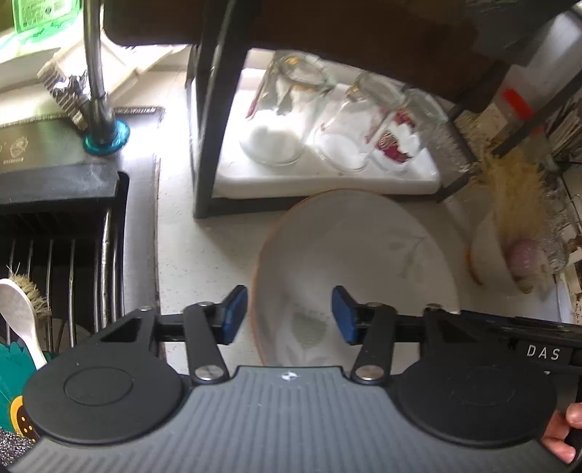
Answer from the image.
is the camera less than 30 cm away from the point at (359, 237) Yes.
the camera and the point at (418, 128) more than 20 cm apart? Yes.
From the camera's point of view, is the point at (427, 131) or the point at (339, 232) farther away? The point at (427, 131).
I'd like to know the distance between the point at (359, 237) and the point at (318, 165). 7.7 cm.
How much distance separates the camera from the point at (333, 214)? 20.1 cm.
